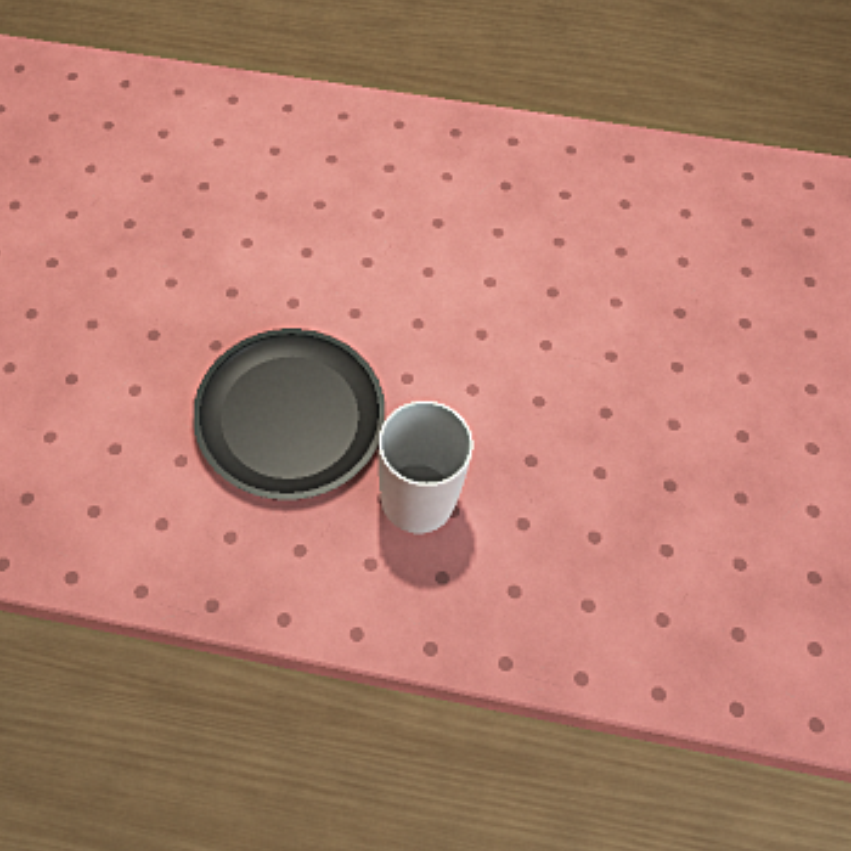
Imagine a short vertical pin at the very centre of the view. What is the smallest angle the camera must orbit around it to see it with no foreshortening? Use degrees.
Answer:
63°
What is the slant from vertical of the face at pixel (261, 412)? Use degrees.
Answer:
90°
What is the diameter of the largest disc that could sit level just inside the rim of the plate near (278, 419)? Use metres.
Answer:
0.13 meters
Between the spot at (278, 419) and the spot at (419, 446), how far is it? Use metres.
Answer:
0.11 meters
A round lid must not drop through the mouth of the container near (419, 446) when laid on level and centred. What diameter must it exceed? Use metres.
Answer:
0.06 meters
